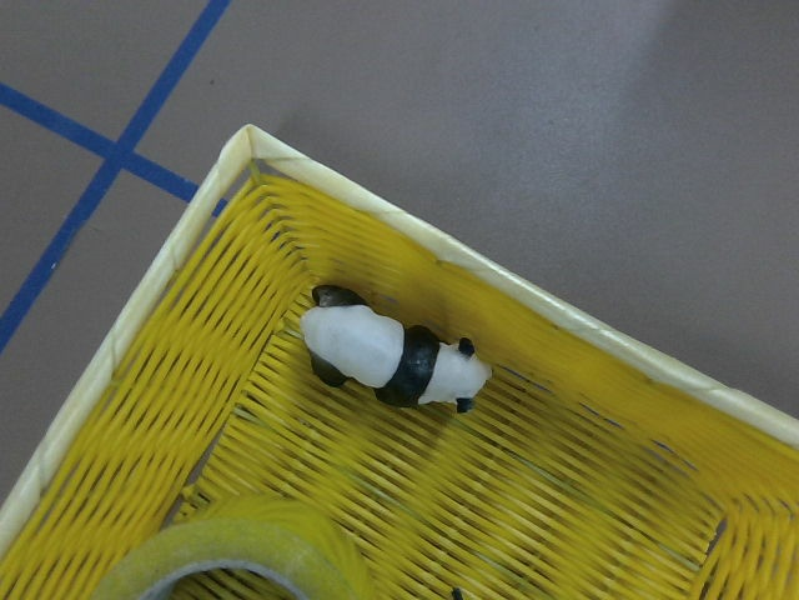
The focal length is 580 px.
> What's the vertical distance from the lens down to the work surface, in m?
Approx. 0.276 meters.
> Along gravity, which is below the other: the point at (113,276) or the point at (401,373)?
The point at (113,276).
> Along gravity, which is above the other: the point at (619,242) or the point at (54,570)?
The point at (54,570).
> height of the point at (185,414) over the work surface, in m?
Approx. 0.026 meters.
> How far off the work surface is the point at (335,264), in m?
Approx. 0.019 meters.
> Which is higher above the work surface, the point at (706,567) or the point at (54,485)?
The point at (54,485).
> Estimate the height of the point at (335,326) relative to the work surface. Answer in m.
Approx. 0.044 meters.
